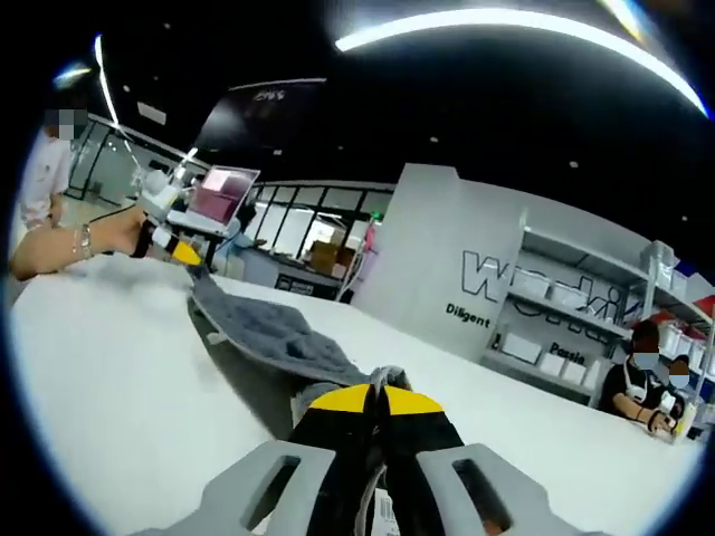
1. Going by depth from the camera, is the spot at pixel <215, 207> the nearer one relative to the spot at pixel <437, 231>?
yes
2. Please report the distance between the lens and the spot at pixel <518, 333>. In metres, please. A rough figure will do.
~2.1 m
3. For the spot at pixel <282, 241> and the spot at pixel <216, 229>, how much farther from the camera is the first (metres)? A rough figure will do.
~4.3 m
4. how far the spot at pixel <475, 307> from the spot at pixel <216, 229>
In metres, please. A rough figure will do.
~2.5 m
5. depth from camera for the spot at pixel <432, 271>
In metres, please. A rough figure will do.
~2.7 m
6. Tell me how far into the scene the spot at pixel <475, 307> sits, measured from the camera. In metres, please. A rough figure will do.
~2.4 m
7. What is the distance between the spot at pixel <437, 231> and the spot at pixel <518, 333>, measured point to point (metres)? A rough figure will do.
~1.5 m
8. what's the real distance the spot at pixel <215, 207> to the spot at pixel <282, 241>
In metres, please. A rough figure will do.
~4.5 m
